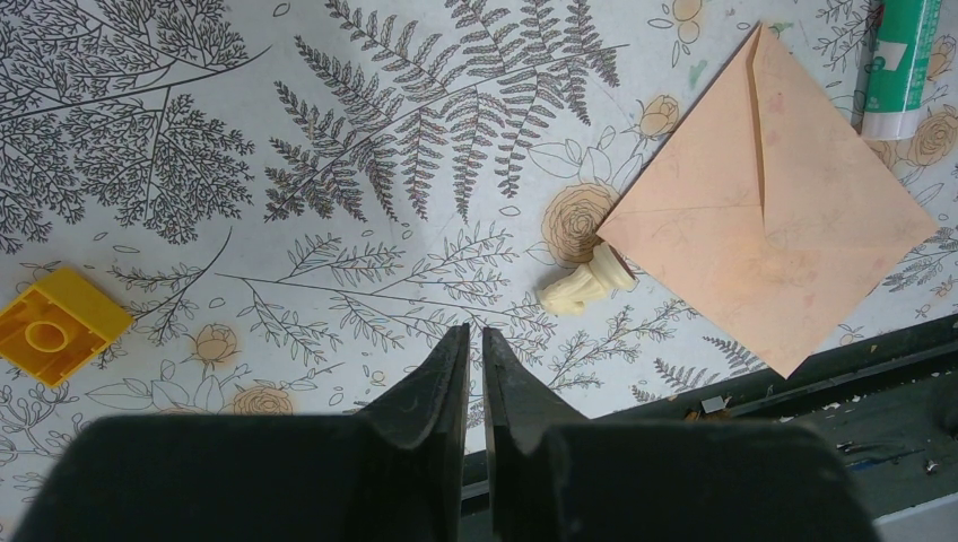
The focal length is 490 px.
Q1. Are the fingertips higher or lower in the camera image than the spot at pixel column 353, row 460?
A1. Higher.

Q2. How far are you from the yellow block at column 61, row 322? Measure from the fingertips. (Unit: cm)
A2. 15.6 centimeters.

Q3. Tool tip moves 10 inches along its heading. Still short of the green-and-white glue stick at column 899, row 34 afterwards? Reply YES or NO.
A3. NO.

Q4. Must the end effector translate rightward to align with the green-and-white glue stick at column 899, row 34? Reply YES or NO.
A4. YES.

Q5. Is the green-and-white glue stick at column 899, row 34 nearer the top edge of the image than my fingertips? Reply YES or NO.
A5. YES.

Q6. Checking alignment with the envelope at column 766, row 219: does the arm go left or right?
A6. Right.

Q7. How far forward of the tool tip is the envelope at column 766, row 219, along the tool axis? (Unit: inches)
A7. 3.6 inches.

